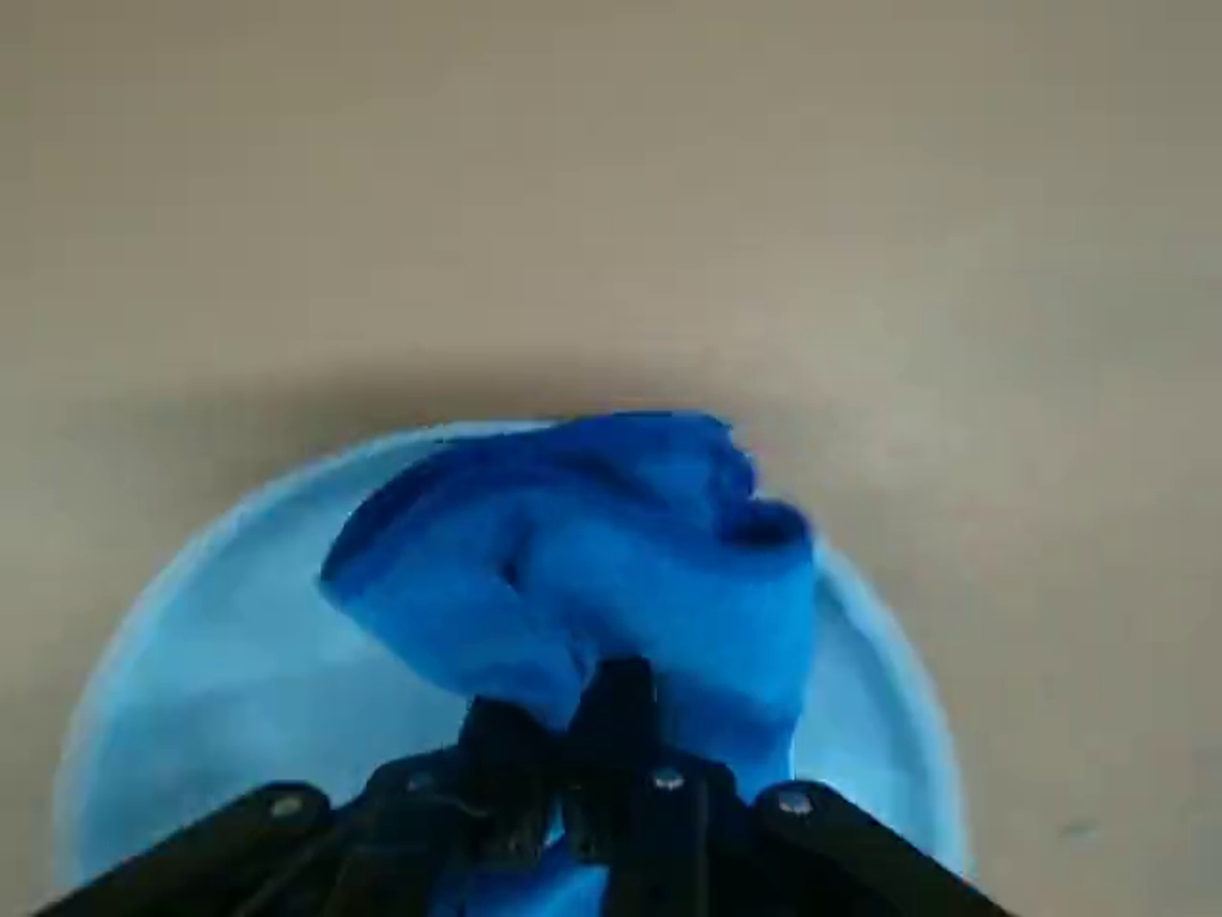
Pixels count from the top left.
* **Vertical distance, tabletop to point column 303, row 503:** 2.3cm
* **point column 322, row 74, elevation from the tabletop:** 0.0cm
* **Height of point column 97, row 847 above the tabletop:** 2.8cm
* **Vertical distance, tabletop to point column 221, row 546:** 2.7cm
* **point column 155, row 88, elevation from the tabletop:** 0.0cm
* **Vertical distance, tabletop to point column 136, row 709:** 2.5cm
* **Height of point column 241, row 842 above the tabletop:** 10.2cm
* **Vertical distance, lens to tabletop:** 18.6cm
